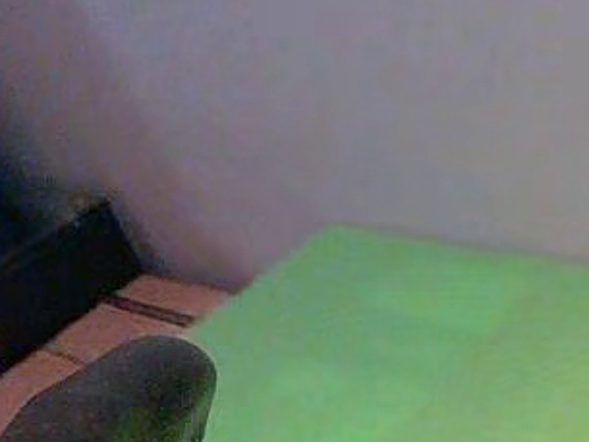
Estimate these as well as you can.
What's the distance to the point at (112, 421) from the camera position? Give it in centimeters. 7.3 centimeters or so.
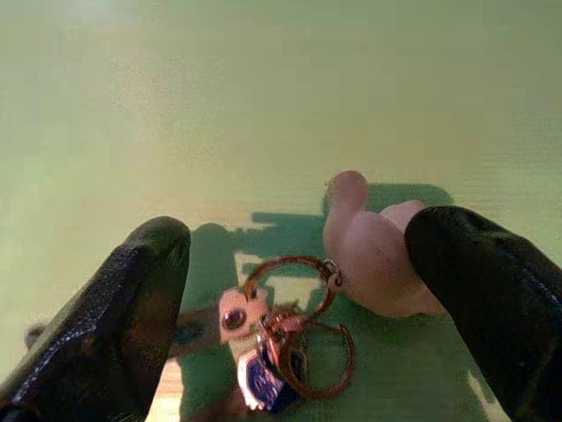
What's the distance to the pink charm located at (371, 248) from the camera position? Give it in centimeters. 9.7 centimeters or so.
